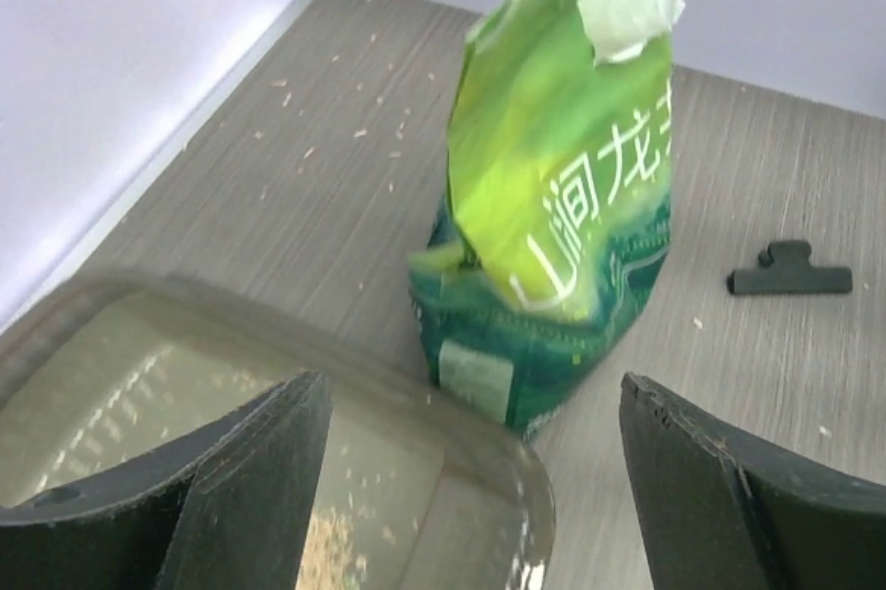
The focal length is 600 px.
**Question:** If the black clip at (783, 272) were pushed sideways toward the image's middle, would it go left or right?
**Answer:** Left.

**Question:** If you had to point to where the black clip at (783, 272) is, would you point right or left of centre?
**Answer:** Right.

